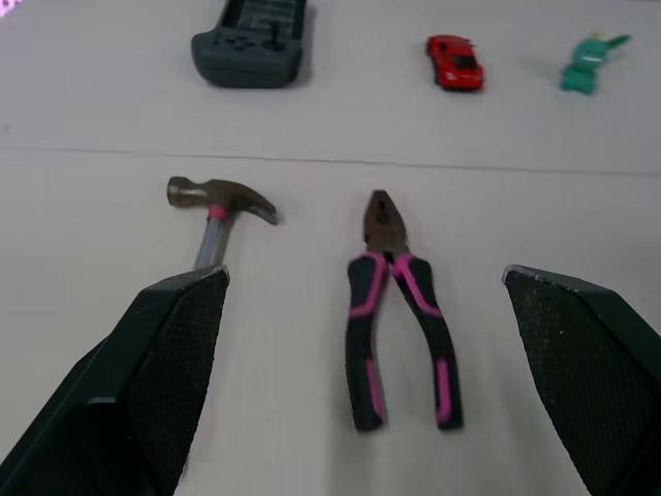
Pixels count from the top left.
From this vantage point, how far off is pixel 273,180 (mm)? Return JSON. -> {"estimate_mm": 298}
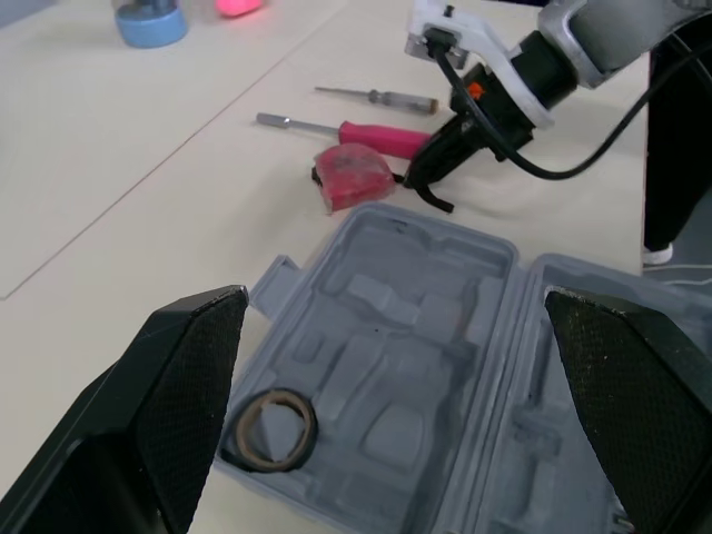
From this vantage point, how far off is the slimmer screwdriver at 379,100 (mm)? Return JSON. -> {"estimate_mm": 434}
